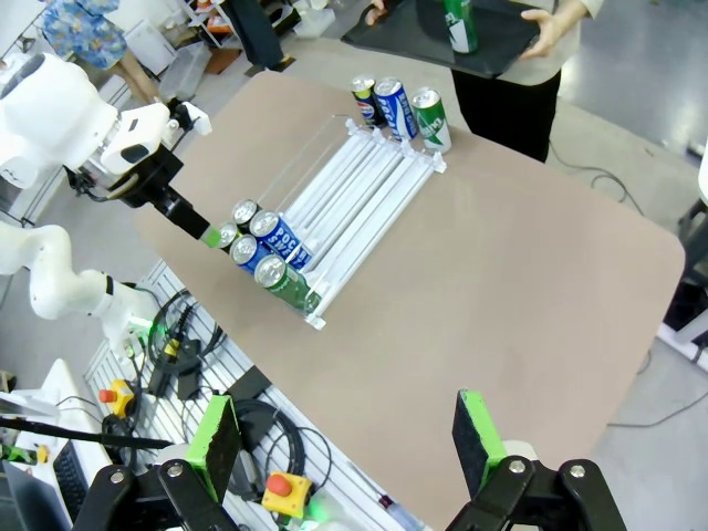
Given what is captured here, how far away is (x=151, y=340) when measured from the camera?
3.195 ft

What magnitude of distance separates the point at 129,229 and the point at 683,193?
3.31 m

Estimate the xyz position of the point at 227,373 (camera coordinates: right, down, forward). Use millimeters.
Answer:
(-299, 227, 891)

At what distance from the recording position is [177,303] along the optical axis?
1023 mm

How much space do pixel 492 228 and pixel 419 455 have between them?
380 millimetres

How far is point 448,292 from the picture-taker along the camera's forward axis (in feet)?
2.06

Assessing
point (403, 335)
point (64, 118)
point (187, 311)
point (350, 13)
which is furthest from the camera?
point (350, 13)

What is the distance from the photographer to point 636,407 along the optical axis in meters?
1.16

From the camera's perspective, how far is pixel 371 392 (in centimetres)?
61.0

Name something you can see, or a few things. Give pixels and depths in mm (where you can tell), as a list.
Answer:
- red stop button [276, 487]: 658 mm
- green can [460, 23]: 563 mm
- black tray [409, 39]

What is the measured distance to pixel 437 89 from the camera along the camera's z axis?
2.01 metres

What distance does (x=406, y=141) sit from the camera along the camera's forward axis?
75.0 cm

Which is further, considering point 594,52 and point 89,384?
point 594,52

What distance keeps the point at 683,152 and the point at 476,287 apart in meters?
1.69

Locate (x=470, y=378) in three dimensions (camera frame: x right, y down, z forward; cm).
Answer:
(17.0, 15.1, 56.4)

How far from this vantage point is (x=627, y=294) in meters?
0.52

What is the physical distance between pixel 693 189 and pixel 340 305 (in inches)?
67.76

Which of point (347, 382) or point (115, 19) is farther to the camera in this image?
point (115, 19)
